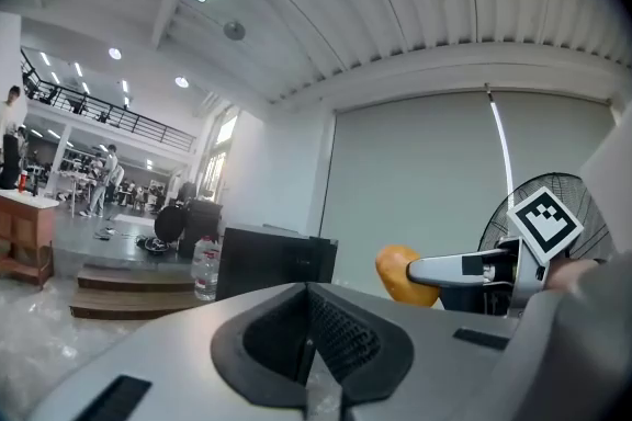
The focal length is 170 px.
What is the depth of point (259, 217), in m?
2.35
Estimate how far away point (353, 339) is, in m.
0.07
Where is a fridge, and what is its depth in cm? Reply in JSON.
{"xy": [275, 261], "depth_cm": 63.5}
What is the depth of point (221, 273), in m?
0.54
